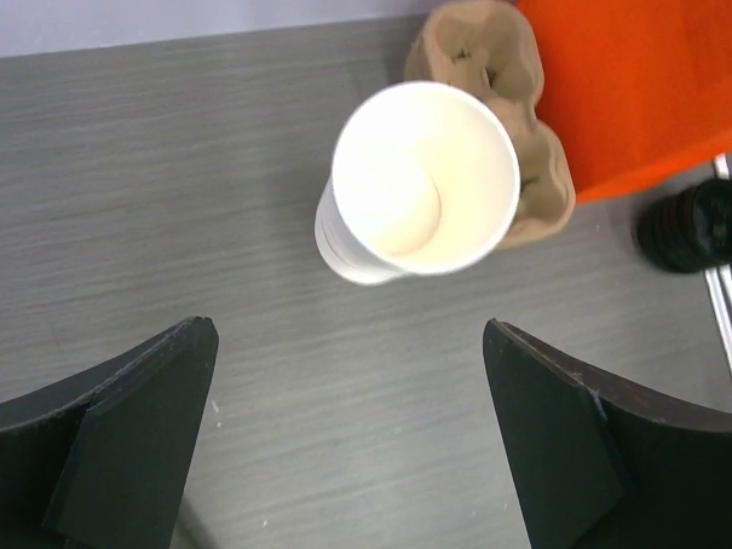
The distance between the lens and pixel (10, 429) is 6.3 cm.
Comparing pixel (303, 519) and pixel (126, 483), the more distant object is pixel (303, 519).
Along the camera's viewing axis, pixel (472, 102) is 22.7 cm out.
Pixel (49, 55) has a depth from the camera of 45.8 cm.
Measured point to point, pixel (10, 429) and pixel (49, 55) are 53.2 cm apart.
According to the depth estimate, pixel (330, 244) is 32.9 cm from the camera.
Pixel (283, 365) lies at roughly 46.2 cm from the camera.
